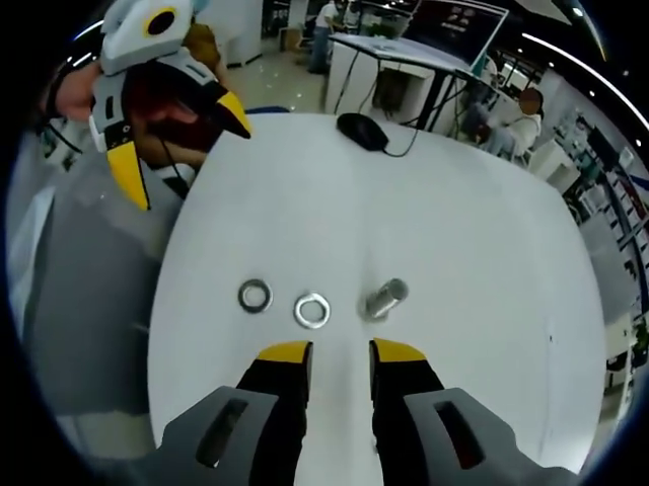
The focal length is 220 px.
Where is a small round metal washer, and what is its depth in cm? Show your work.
Location: (311, 298)
Edge pixels: (294, 311), (330, 311)
Apparent size = 330 - 294 = 36 px
Physical size ≈ 3.5 cm
Depth = focal length * physical size / apparent size = 220 * 3.5 / 36 = 21.4 cm
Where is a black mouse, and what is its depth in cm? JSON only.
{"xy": [357, 127], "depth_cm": 33.7}
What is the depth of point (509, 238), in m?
0.29
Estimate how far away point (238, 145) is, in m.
0.32
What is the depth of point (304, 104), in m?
1.92
